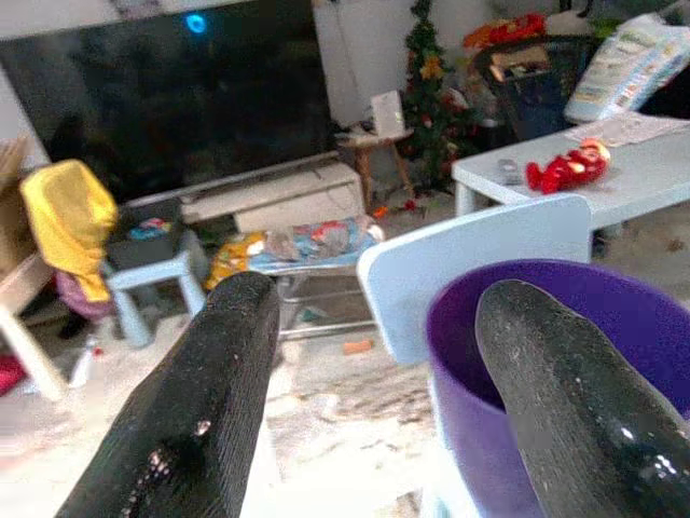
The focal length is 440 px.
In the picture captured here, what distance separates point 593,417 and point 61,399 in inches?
65.84

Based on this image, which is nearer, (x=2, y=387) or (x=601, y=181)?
(x=601, y=181)

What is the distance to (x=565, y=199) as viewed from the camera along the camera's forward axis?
65.5 cm

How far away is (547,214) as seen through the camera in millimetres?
653

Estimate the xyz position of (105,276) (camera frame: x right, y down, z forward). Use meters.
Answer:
(-0.793, 0.061, 1.413)

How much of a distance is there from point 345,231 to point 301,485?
34.59 inches

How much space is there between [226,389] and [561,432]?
51 mm

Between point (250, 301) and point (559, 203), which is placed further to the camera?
point (559, 203)

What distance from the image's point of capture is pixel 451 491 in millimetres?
653

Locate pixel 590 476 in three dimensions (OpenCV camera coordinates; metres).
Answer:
(0.033, 0.030, 0.060)

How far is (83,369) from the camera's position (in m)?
1.470

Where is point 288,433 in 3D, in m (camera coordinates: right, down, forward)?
(-0.160, 0.449, 1.125)

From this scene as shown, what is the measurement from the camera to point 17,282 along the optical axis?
4.209 ft

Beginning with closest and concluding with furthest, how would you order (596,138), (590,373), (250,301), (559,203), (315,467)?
(590,373)
(250,301)
(559,203)
(315,467)
(596,138)

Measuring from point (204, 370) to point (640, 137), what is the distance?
1547 millimetres

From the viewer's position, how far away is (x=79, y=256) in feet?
4.266

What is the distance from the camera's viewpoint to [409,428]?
107.9cm

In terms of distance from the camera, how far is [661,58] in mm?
1500

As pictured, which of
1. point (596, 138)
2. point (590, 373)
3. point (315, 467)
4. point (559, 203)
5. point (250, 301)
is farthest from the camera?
point (596, 138)

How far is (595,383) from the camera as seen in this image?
6.2 centimetres

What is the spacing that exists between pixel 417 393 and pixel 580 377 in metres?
1.168

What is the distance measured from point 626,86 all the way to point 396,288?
142.7cm

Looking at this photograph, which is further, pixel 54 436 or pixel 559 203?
pixel 54 436
